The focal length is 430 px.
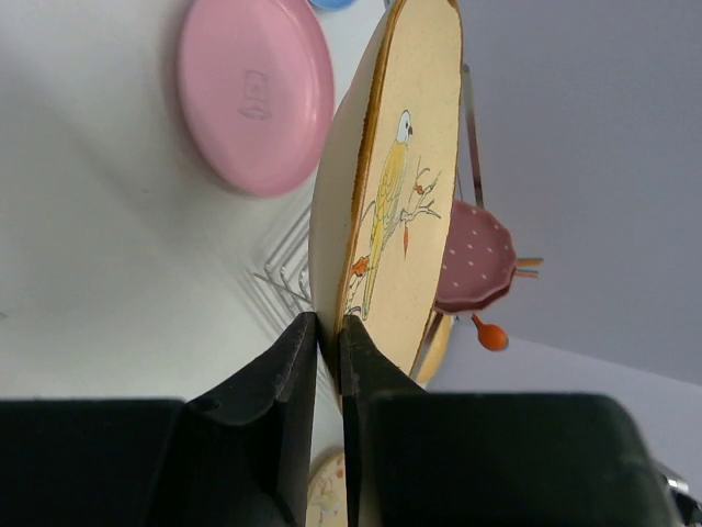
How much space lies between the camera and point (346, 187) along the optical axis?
0.126 metres

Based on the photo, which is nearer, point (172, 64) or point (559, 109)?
point (172, 64)

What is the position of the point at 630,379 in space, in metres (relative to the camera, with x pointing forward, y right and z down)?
(0.946, 0.634, 0.243)

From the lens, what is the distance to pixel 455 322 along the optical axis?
1.179 meters

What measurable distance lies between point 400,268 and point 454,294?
1.552 ft

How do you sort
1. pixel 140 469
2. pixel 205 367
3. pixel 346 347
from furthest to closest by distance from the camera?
pixel 205 367
pixel 346 347
pixel 140 469

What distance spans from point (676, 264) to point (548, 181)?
24.8cm

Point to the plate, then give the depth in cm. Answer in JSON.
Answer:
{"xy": [400, 165], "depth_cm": 14.3}

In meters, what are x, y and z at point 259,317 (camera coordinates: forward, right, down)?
(0.478, -0.097, 0.053)

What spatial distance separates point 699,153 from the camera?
55.3 cm

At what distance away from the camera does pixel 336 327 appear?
0.129 meters

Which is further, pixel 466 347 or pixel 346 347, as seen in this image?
pixel 466 347

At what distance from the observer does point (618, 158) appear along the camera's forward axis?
61.1cm

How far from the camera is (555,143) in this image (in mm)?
640

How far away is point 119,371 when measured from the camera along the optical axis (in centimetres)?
34.6

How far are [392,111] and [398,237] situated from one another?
47 millimetres

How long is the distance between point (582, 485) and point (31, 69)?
341mm

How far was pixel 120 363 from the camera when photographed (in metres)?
0.346
